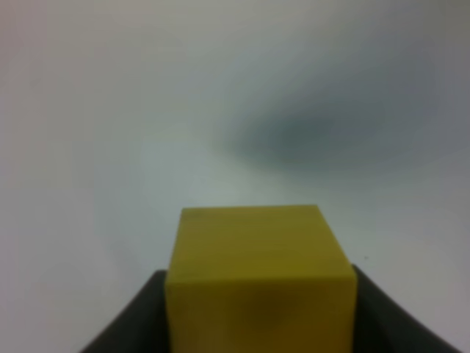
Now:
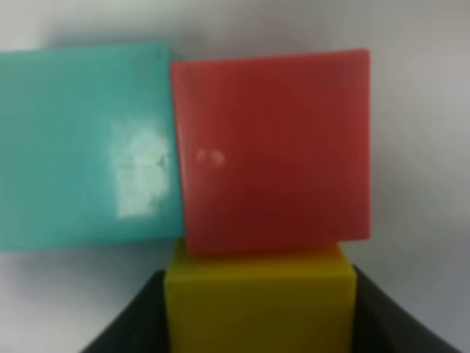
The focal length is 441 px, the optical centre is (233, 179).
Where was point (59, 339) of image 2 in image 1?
out of view
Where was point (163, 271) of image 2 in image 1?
on the gripper
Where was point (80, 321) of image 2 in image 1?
out of view
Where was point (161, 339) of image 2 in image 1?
on the gripper
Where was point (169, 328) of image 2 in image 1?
on the gripper
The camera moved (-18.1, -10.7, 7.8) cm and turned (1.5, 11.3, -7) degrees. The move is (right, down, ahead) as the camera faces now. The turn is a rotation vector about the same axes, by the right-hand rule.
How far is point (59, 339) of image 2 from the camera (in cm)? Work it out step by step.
Same point in image 1: out of view, so can't triangulate
Depth by eye: about 14.0 cm
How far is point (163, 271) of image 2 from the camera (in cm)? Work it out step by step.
Same point in image 1: it moves with the camera, so can't triangulate
Depth by eye: about 11.4 cm
